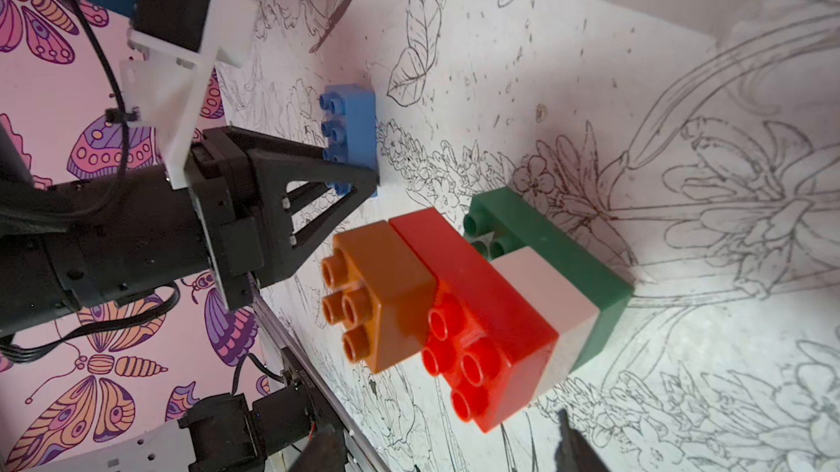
Side to side, the width of the orange brick located at x=382, y=297 is about 3.4 cm.
In this image, the depth of the green brick located at x=502, y=217 is roughly 16.1 cm.
